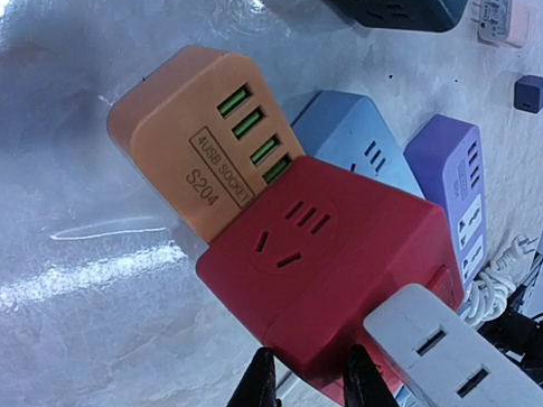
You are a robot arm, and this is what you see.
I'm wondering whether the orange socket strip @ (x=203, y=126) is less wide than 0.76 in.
No
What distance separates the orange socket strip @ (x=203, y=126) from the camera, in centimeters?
11.6
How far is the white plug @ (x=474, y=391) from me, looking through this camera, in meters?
0.068
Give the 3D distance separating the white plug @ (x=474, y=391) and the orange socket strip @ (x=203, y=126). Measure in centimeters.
10.0
